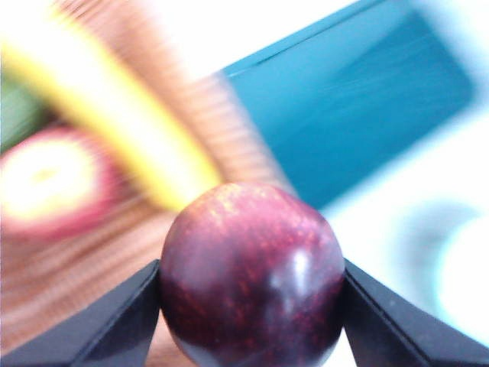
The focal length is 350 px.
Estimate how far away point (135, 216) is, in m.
0.267
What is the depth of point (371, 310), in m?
0.089
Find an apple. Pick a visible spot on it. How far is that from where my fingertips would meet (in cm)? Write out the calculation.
Where the fingertips would meet: pixel (252, 267), depth ≈ 12.3 cm
Apple: pixel (252, 264), depth ≈ 9.8 cm
Forward = object depth - fingertip depth = 9.8 - 12.3 = -2.5 cm
Right of the fingertips ≈ 0.0 cm
Down from the fingertips ≈ -0.7 cm
Total distance = sqrt(forward^2 + right^2 + down^2) = sqrt((-2.5)^2 + 0.0^2 + (-0.7)^2) = 2.6 cm
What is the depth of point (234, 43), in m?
0.318
